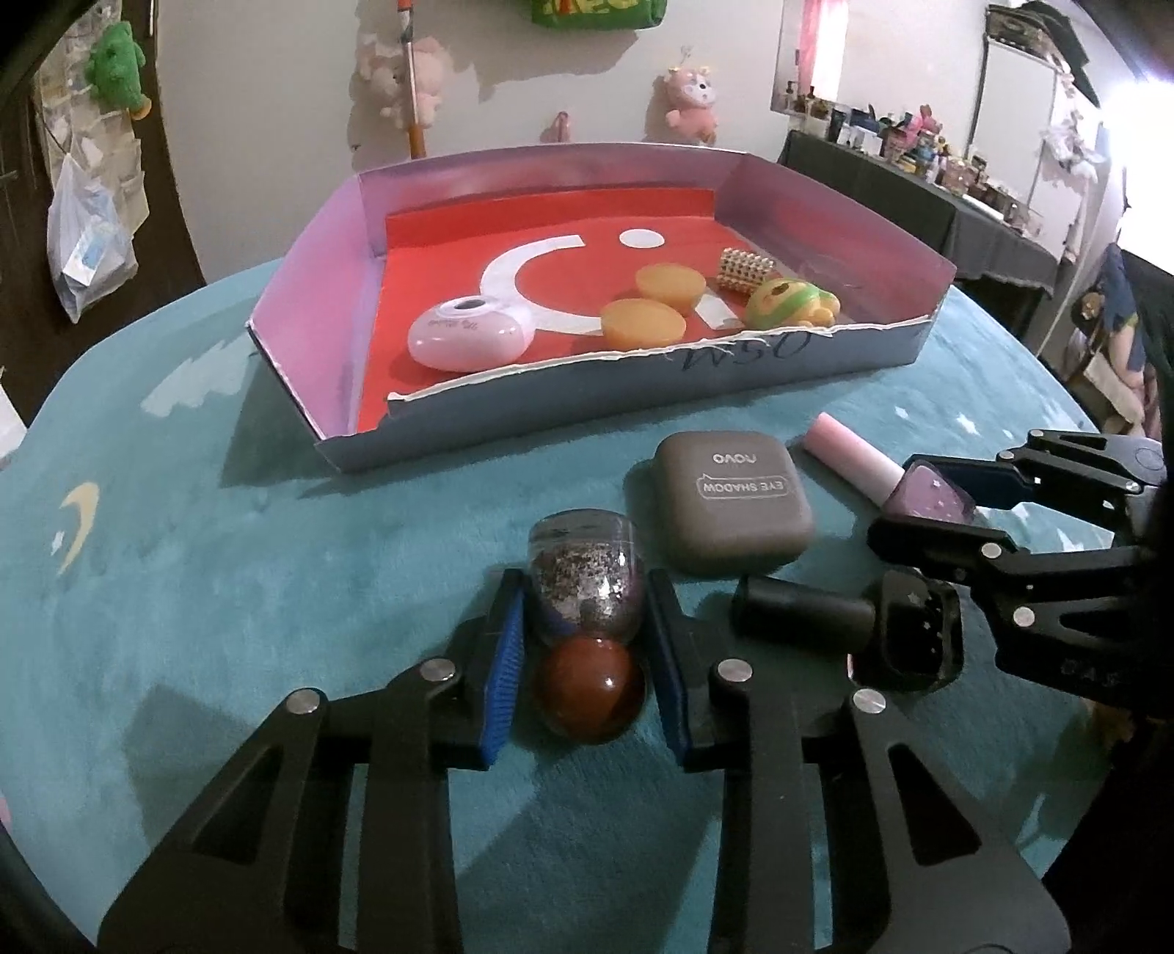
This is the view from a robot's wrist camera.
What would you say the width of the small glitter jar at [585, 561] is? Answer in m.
approx. 0.027m
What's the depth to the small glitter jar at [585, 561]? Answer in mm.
approx. 105mm
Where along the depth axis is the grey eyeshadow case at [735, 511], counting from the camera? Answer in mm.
approx. 125mm
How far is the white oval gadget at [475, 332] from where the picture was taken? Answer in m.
approx. 0.165m
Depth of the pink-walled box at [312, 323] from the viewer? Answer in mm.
approx. 146mm
